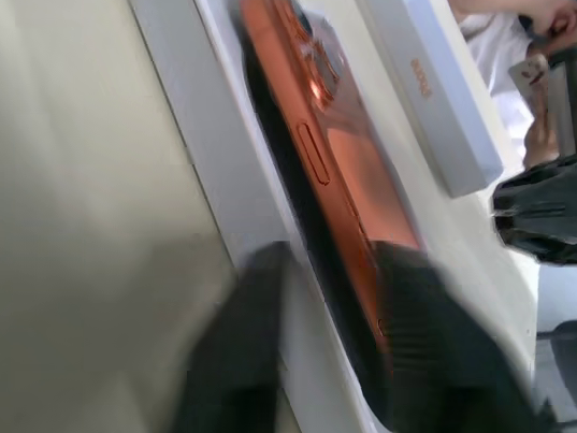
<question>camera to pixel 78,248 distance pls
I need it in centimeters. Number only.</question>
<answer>8.6</answer>
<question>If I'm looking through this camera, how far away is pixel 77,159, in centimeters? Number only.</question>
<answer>9.3</answer>
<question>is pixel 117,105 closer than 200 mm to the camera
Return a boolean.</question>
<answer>True</answer>
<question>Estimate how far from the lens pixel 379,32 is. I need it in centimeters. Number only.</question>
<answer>32.3</answer>
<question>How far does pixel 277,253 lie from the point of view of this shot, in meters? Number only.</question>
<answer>0.099</answer>
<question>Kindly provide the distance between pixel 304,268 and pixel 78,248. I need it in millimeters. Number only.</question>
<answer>49</answer>
